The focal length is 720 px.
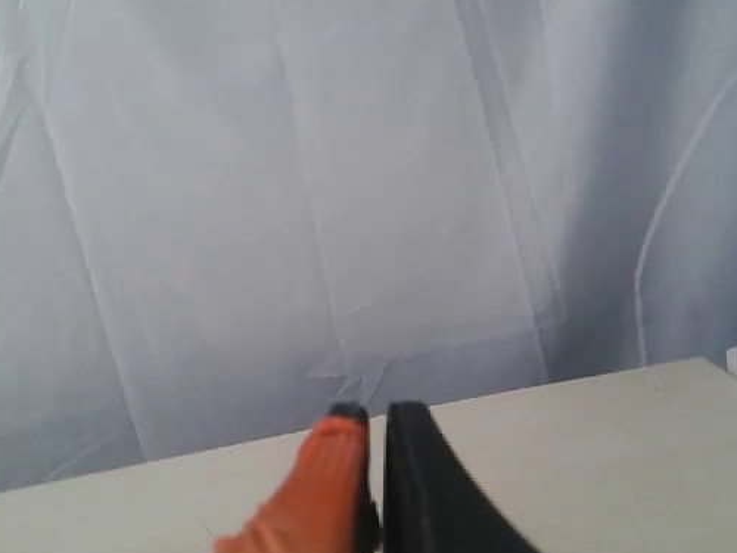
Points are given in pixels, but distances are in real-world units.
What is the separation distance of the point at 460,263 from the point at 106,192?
14.92 inches

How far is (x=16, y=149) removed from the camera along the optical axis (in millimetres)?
744

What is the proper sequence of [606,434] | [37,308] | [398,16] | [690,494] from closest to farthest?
1. [690,494]
2. [606,434]
3. [398,16]
4. [37,308]

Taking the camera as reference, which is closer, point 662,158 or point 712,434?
point 712,434

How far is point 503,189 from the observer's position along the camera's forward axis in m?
0.768

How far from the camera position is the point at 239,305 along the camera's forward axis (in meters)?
0.791

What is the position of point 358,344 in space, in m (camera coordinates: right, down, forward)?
(-0.011, 0.075, 0.808)

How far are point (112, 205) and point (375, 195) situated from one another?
273mm

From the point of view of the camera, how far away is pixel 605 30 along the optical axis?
727 millimetres

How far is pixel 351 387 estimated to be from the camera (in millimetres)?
820

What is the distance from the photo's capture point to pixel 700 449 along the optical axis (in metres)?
0.566

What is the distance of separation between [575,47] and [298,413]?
49.2cm

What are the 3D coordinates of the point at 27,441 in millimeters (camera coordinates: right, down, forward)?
(-378, 183, 822)

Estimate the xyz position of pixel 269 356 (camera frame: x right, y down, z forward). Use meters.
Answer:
(-0.110, 0.088, 0.807)

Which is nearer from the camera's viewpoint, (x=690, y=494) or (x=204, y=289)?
(x=690, y=494)

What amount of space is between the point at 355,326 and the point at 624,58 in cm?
39.6

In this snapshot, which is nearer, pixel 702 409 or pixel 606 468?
pixel 606 468

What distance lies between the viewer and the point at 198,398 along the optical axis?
2.676 feet

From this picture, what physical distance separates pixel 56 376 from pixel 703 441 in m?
0.645

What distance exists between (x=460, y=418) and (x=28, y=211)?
1.595ft

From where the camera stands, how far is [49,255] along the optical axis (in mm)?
771

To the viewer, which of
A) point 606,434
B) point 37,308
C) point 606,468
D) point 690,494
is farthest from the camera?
point 37,308

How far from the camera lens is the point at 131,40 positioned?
0.723m
